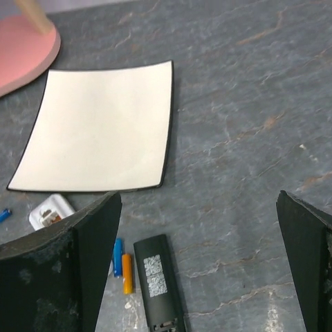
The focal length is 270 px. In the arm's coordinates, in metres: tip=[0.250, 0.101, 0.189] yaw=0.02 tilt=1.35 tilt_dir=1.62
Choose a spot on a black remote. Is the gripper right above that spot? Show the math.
Black remote: at (161, 280)
Going straight down, the gripper lands at: (220, 252)
Gap right in the image ≈ -0.065 m
Gap up in the image ≈ -0.030 m
Image right, in the arm's axes = (cos(yaw), sin(yaw)) = (cos(0.02), sin(0.02)) = (1.000, 0.020)
Image up, in the arm's axes = (-sin(yaw), cos(yaw)) = (-0.020, 1.000)
Move = gap right × image right + gap up × image up = -0.065 × (1.000, 0.020) + (-0.030) × (-0.020, 1.000) = (-0.064, -0.031) m
Goal = tip + move = (0.250, 0.101) + (-0.064, -0.031) = (0.186, 0.070) m
Distance to move = √((-0.064)² + (-0.031)²) = 0.071 m
Lined up (within 0.02 m)? 0.071 ≥ 0.02, so no
